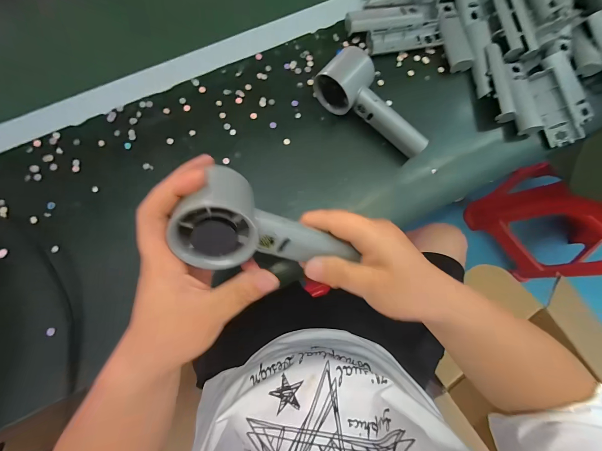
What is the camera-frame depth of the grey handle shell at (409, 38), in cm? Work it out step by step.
Edge pixels: (366, 44), (440, 33)
Actual span across the line of sight ≈ 10.3 cm
Span in pixels = √((440 - 366)² + (44 - 33)²) = 75 px
Focal length ≈ 260 px
Distance = focal length × actual span / span in pixels = 260 × 10.3 / 75 = 35.7 cm
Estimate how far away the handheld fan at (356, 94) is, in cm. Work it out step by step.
Edge pixels: (337, 53), (410, 158)
Actual span across the line of sight ≈ 16.0 cm
Span in pixels = √((410 - 337)² + (158 - 53)²) = 128 px
Distance = focal length × actual span / span in pixels = 260 × 16.0 / 128 = 32.5 cm
